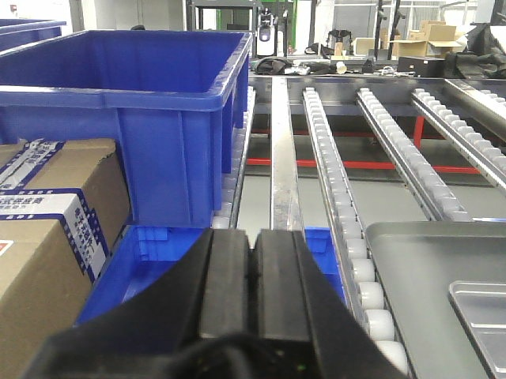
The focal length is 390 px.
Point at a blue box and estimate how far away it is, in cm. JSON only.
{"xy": [188, 114], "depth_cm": 39.8}
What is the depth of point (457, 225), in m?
0.480
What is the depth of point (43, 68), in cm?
61.3
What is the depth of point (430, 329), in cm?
35.9
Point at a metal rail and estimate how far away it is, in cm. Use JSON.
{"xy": [436, 199], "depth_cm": 54.5}
